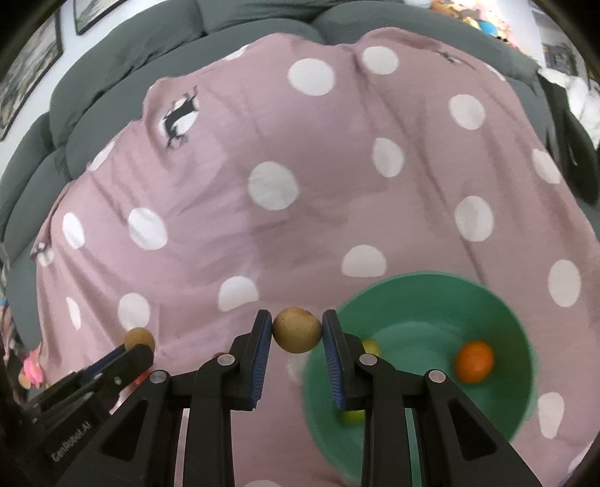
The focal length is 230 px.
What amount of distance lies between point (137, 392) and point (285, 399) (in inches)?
8.12

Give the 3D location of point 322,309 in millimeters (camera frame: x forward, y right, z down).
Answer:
(286, 30, 66)

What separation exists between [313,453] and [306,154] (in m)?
0.36

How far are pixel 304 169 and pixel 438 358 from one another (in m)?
0.29

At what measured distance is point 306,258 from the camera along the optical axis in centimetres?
36.3

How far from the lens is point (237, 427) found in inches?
8.37

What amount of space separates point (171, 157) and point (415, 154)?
0.38 m

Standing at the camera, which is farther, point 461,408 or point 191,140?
point 191,140

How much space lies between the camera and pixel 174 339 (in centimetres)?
30.4

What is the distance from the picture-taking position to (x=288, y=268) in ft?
1.19

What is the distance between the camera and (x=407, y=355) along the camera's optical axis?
222 mm

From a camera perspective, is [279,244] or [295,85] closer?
[295,85]

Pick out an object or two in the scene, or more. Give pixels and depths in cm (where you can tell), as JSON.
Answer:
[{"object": "small orange citrus fruit", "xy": [474, 362], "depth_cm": 15.8}, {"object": "green plastic bowl", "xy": [496, 302]}, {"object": "grey padded sofa cushion", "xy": [124, 97]}]

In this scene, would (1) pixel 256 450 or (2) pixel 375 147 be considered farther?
(2) pixel 375 147

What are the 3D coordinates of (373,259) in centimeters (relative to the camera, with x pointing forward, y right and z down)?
(34.6, 11.5, 0.5)

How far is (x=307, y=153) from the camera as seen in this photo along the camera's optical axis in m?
0.30

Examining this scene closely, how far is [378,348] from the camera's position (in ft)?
0.71

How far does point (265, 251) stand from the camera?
0.35 meters
